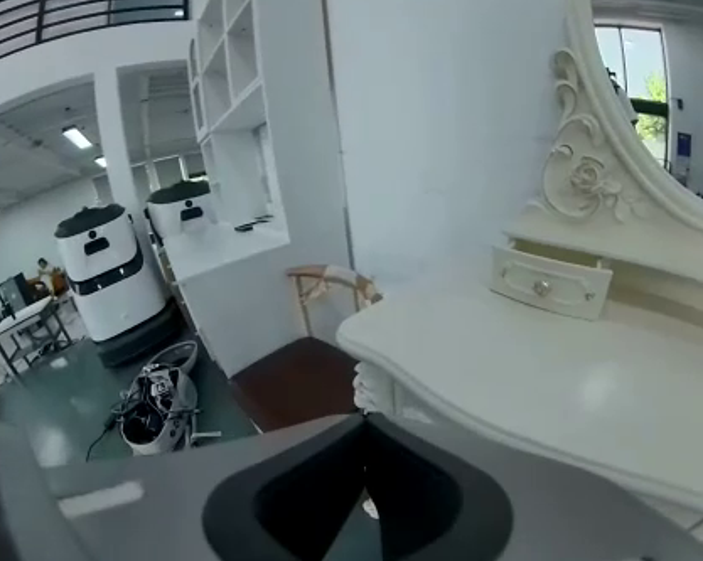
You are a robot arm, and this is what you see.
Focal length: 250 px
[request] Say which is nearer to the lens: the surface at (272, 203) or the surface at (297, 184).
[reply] The surface at (297, 184).
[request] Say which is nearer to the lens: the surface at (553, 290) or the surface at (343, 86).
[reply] The surface at (553, 290).
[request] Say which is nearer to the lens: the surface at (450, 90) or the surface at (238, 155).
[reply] The surface at (450, 90).
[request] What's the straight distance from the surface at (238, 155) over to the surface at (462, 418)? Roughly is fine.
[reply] 169 centimeters.
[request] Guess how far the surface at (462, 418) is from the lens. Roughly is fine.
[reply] 22 centimeters.
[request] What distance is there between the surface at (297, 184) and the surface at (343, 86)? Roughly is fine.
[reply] 41 centimeters.
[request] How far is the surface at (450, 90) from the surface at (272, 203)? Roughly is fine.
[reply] 126 centimeters.
